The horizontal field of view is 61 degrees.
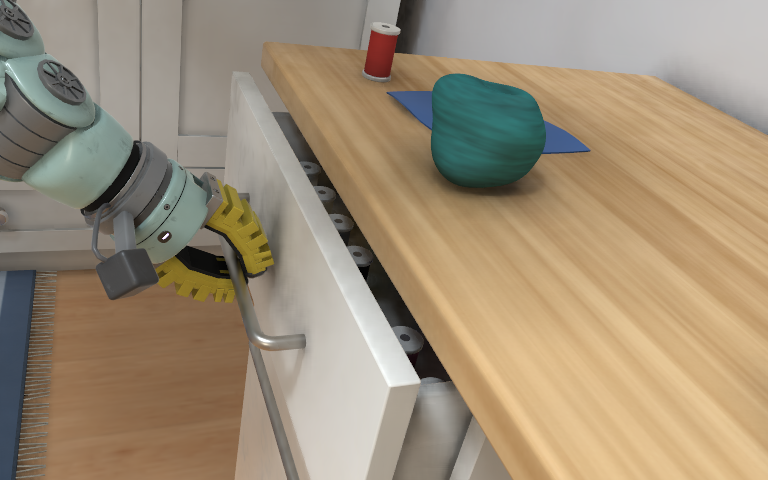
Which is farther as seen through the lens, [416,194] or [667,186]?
[667,186]

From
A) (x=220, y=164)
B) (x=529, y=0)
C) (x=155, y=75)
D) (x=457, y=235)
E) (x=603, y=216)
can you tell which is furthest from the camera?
(x=220, y=164)

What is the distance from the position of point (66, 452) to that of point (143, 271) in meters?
0.837

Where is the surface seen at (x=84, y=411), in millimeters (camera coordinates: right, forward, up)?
(-521, 1140, -298)

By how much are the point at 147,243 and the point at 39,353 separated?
3.121ft

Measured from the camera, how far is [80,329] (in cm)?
130.7

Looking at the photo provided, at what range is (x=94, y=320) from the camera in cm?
133.6

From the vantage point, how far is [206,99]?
131.7cm

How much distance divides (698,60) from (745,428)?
65.0 centimetres

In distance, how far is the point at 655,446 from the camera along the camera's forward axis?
27.0cm

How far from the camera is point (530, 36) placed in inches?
44.38

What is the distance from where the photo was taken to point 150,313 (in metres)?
1.387

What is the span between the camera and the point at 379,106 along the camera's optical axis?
55.5 centimetres

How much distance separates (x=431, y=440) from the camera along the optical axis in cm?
39.0

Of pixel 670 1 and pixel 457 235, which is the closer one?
pixel 457 235

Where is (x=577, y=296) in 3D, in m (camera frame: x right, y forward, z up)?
(0.105, 0.357, -0.031)

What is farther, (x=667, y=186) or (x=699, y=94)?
(x=699, y=94)

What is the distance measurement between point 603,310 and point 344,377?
5.84 inches

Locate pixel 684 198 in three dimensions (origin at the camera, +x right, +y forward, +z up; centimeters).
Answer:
(23.4, 51.0, 3.2)

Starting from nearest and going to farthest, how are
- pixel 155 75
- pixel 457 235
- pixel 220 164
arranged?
1. pixel 457 235
2. pixel 155 75
3. pixel 220 164

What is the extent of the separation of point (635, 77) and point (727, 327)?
0.548 metres

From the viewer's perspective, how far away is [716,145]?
646mm

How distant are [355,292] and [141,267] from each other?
129 mm
